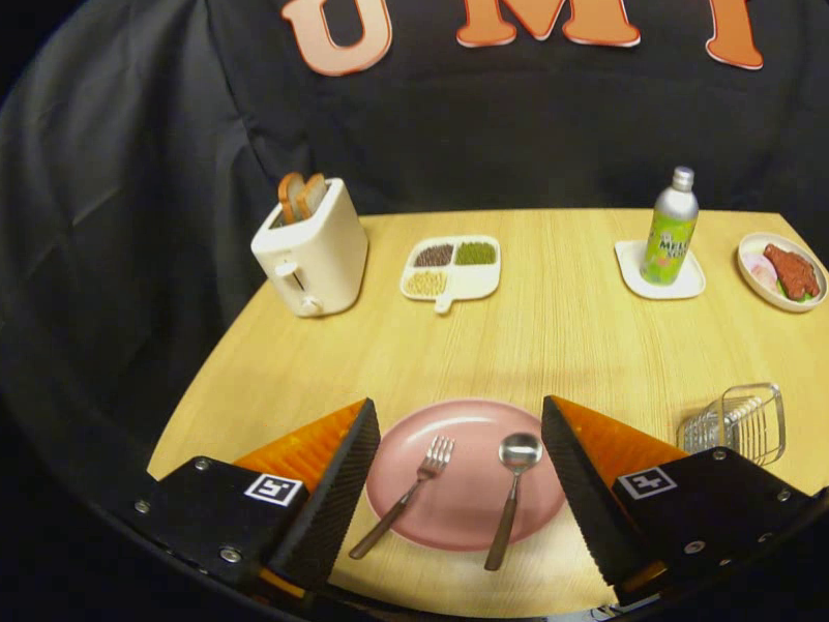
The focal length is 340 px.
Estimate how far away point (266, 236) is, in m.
0.433
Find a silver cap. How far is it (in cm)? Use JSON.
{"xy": [684, 177], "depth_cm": 34.3}
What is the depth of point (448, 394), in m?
0.376
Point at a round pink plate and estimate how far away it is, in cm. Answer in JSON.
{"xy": [465, 512], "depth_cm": 24.3}
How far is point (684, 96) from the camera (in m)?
0.481
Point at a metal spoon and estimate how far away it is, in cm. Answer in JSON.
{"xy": [510, 492], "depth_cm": 25.4}
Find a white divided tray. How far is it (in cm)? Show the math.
Position in the image: (450, 269)
Edge pixels: (403, 274), (500, 274)
Apparent size = 500 − 403 = 97 px
True size ≈ 16.3 cm
Depth = focal length × true size ÷ apparent size = 340 × 16.3 ÷ 97 = 57.1 cm
